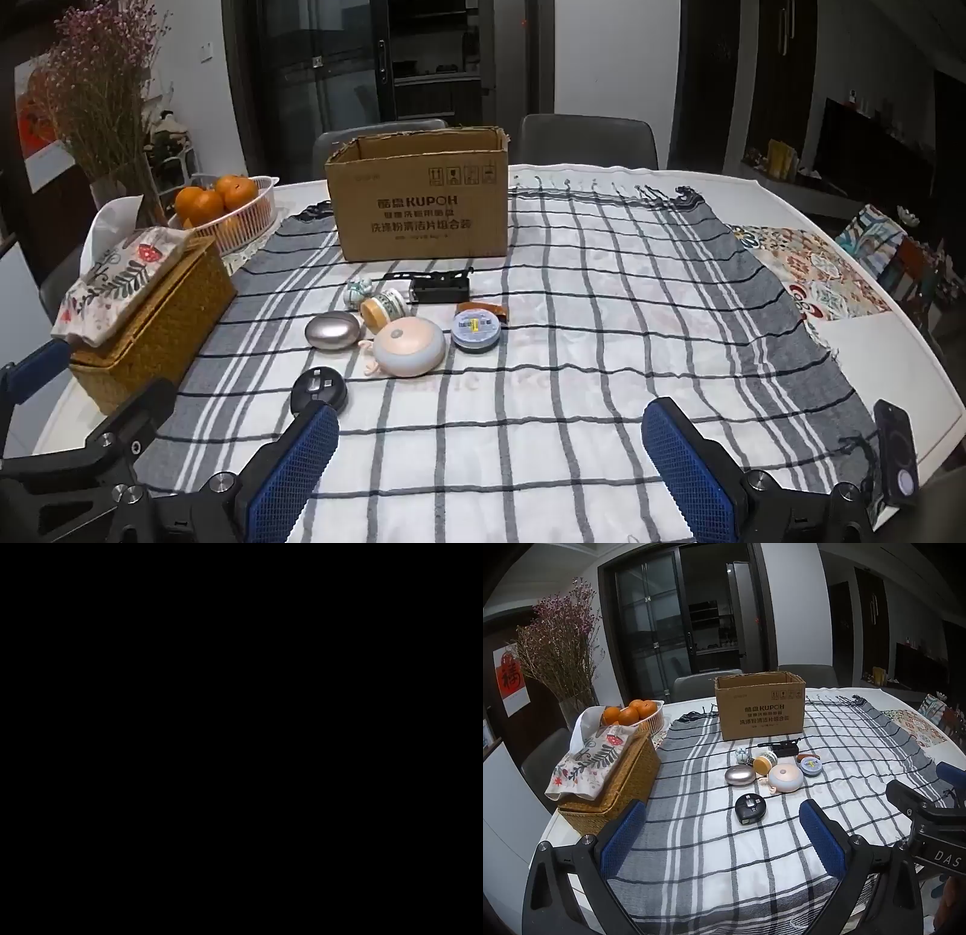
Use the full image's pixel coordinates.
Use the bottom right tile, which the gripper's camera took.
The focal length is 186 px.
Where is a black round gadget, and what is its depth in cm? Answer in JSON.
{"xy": [750, 808], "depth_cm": 29.0}
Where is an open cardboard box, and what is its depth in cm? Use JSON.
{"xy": [759, 707], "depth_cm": 45.1}
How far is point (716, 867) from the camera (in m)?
0.234
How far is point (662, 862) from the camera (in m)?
0.245
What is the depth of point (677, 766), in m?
0.451
